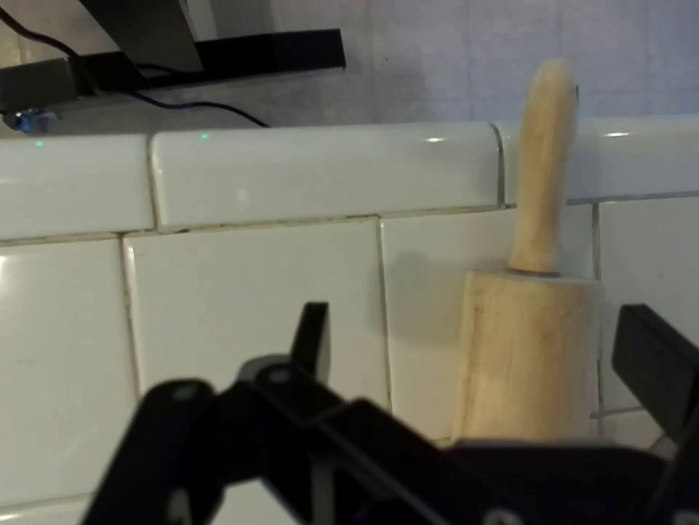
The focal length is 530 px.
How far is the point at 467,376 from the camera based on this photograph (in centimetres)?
22.0

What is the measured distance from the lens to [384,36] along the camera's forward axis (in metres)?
0.946

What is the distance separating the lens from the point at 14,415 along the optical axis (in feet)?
0.759

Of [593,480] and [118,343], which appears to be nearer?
[593,480]

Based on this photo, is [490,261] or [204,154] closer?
[204,154]

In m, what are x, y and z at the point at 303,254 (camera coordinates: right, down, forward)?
(-0.020, -0.004, 0.243)

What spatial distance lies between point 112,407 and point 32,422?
32 millimetres

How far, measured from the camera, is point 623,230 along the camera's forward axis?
266 mm

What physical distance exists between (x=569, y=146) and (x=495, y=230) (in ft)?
0.181

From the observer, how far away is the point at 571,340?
203 millimetres

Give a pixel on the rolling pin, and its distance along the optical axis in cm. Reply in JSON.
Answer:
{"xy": [534, 350], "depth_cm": 20.2}

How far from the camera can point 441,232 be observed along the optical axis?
251 mm

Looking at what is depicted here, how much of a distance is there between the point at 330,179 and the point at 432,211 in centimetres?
5.1

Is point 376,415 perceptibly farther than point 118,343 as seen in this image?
No

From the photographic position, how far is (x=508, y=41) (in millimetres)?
981

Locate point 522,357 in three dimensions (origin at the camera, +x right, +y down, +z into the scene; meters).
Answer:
(0.067, 0.037, 0.204)

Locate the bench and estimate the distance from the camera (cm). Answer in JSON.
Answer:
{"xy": [30, 350], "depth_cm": 23.0}

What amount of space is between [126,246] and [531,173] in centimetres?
17.2

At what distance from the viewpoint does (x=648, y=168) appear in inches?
10.42
